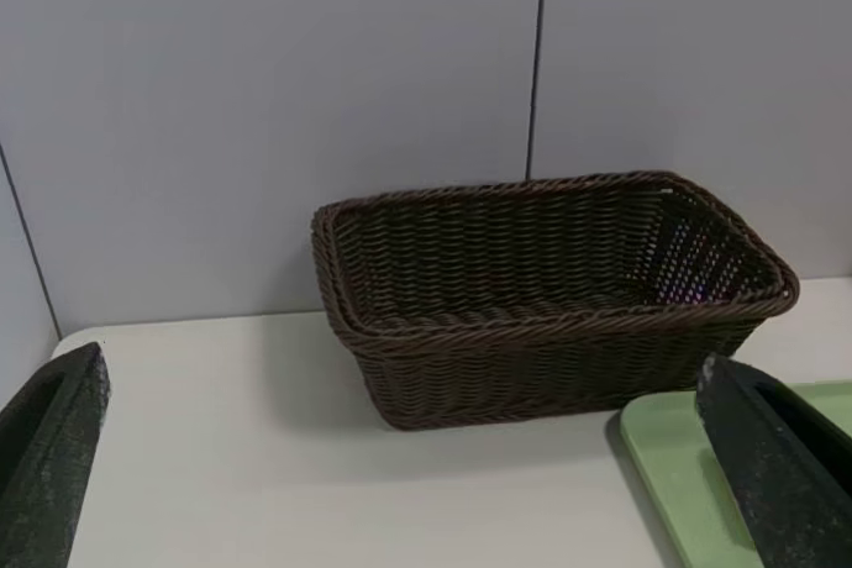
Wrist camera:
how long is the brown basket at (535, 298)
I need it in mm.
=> It's about 294 mm long.
